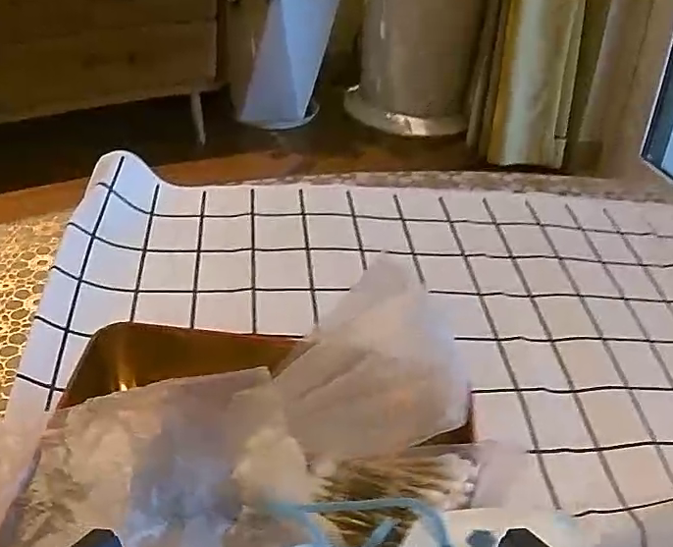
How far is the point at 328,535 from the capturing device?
0.259 metres

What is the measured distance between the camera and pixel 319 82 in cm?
197.9

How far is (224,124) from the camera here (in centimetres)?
181.8

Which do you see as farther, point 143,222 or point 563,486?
point 143,222

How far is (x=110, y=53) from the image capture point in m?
1.493

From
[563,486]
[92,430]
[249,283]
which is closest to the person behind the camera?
[92,430]

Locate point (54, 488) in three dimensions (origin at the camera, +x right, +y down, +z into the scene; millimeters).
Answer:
(-111, 82, 264)

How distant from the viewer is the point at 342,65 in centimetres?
194.8

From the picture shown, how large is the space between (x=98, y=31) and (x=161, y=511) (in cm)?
141.3

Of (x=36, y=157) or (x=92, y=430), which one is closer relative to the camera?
(x=92, y=430)

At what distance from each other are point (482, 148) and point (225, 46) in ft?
2.155

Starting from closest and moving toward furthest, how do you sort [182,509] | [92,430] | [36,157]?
1. [182,509]
2. [92,430]
3. [36,157]

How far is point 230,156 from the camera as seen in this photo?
1697 millimetres

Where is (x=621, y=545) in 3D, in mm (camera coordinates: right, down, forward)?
(144, 132, 329)

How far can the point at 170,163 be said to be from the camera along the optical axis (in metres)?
1.645

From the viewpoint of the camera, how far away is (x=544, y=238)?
57.2 centimetres

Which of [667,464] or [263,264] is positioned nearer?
[667,464]

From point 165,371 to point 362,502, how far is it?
13.3 cm

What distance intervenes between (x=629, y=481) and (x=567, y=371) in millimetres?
90

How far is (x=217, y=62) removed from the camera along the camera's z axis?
1.625 meters

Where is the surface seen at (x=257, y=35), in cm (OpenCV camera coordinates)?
(-17.7, -55.0, 162.9)

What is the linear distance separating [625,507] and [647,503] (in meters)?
0.014

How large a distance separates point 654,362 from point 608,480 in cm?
12.0
